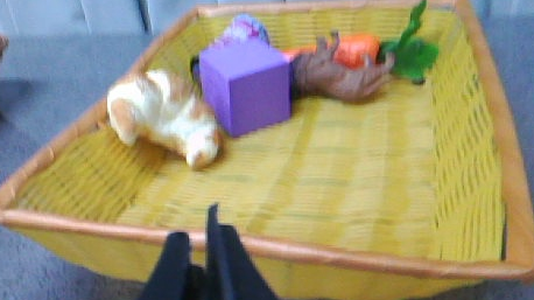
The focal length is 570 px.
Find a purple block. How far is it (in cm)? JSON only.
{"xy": [244, 74], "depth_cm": 47.5}
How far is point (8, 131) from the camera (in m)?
0.590
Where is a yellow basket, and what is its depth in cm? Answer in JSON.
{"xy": [391, 199], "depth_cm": 39.6}
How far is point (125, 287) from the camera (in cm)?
37.2
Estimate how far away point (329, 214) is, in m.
0.389
